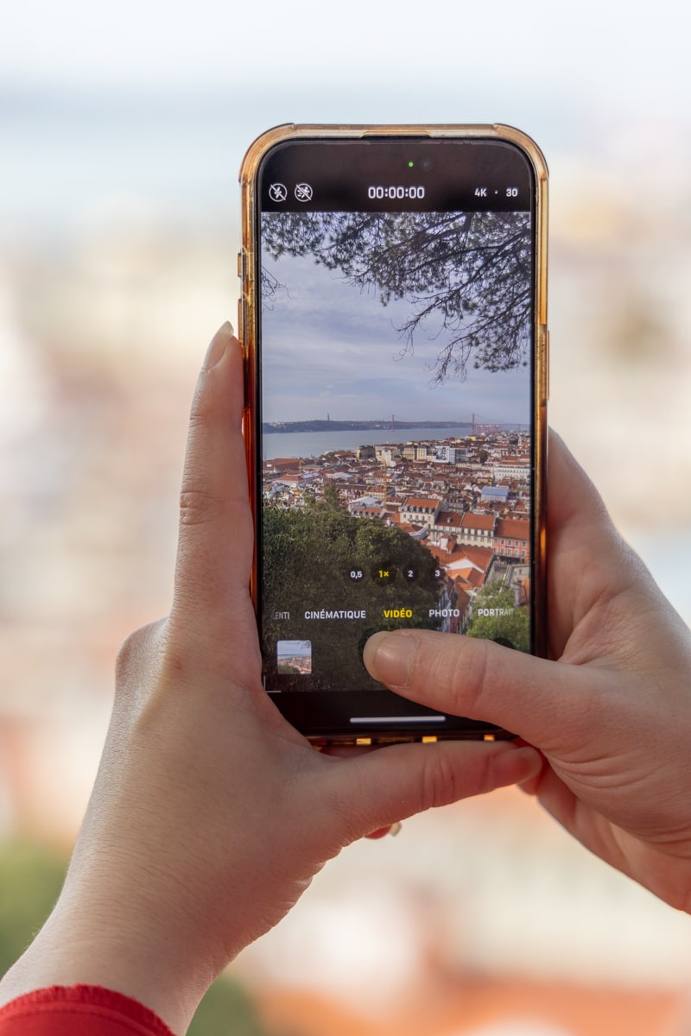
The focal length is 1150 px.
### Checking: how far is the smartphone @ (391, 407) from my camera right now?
Depth: 283 millimetres.

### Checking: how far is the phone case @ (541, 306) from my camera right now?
Depth: 282 millimetres.

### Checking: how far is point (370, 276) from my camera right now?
Depth: 281 millimetres.

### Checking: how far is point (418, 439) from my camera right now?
Depth: 284 millimetres.

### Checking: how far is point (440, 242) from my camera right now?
Depth: 281 millimetres.

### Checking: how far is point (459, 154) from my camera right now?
Depth: 280 millimetres.

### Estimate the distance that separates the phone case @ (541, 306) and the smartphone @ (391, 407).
My estimate is 44 millimetres.

